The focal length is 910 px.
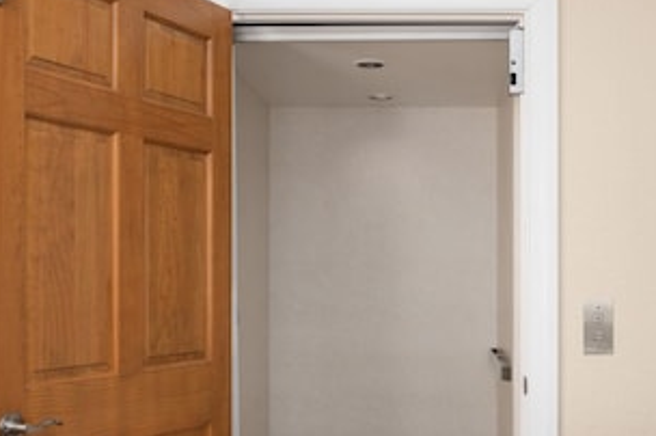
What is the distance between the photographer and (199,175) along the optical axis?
265 centimetres

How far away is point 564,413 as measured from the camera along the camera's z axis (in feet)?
8.55

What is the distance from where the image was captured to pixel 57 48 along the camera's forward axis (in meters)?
2.19

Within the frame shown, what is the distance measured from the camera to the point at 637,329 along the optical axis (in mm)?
2594

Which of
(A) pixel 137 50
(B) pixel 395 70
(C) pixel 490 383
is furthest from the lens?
(C) pixel 490 383

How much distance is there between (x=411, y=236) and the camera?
14.1ft

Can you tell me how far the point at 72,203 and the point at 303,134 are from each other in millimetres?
2231

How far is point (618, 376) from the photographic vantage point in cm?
259

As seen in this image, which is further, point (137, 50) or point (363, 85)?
point (363, 85)

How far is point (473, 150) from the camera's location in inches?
168

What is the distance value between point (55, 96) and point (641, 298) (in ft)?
5.50

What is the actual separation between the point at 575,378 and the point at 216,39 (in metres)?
1.43

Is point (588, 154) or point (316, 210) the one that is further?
point (316, 210)

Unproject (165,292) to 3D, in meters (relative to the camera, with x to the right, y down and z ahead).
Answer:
(-0.43, 0.20, 2.50)

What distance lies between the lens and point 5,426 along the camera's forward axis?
6.55 feet

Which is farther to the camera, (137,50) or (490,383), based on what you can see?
(490,383)

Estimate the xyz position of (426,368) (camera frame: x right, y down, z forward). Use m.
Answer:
(0.47, 0.71, 4.25)

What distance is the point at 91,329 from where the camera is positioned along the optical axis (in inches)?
88.9

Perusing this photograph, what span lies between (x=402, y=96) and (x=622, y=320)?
69.8 inches

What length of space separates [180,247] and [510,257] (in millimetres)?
1375

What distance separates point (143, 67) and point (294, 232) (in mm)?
1987

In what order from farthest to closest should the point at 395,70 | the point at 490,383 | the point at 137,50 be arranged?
the point at 490,383
the point at 395,70
the point at 137,50

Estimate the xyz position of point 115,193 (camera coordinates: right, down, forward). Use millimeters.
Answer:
(-517, -59, 2330)
